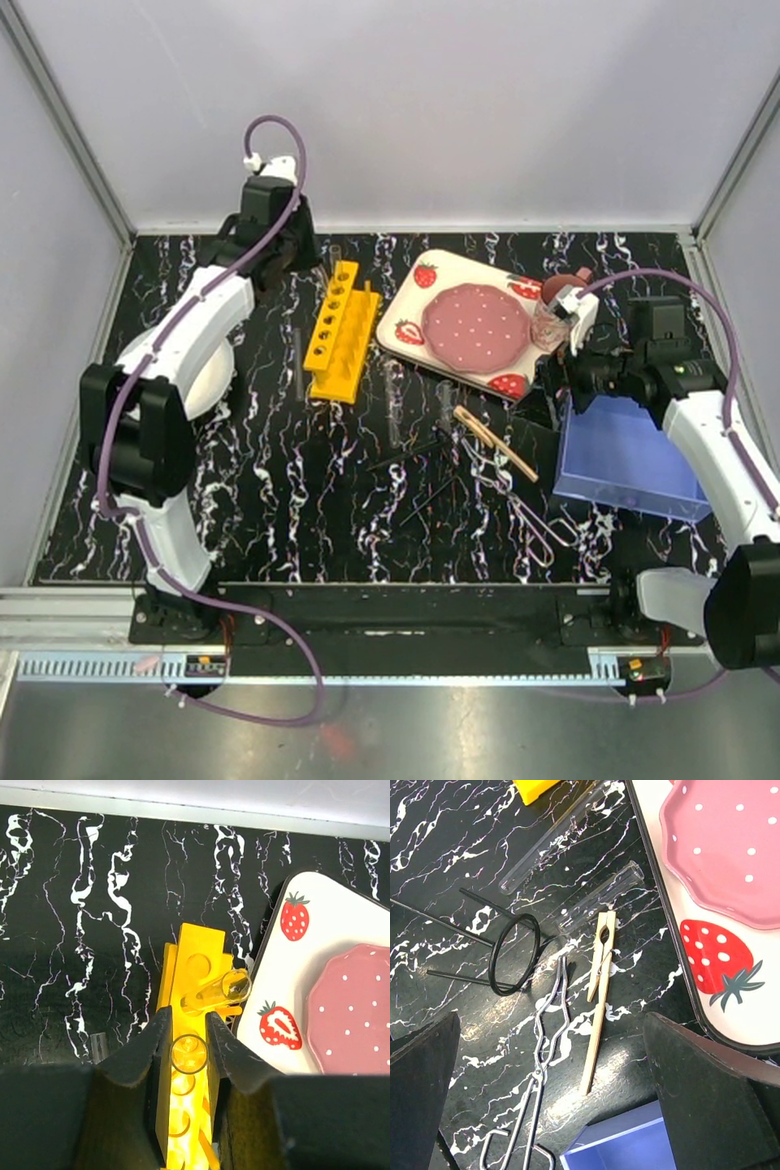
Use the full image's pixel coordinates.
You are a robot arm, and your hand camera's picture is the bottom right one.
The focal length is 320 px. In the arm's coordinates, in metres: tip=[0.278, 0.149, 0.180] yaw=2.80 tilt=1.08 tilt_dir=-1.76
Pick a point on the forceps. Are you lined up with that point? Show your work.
Forceps: at (538, 1080)
Where the gripper would land if it went straight down: (602, 1029)
Gap right in the image ≈ -0.068 m
Gap up in the image ≈ -0.048 m
Image right, in the arm's axes = (cos(yaw), sin(yaw)) = (cos(2.80), sin(2.80)) = (-0.942, 0.335)
Image up, in the arm's axes = (-sin(yaw), cos(yaw)) = (-0.335, -0.942)
Move = gap right × image right + gap up × image up = -0.068 × (-0.942, 0.335) + (-0.048) × (-0.335, -0.942) = (0.080, 0.022) m
New position = tip + move = (0.278, 0.149) + (0.080, 0.022) = (0.358, 0.171) m
Distance to move = √(0.080² + 0.022²) = 0.083 m
Lined up (within 0.02 m)? 0.083 ≥ 0.02, so no
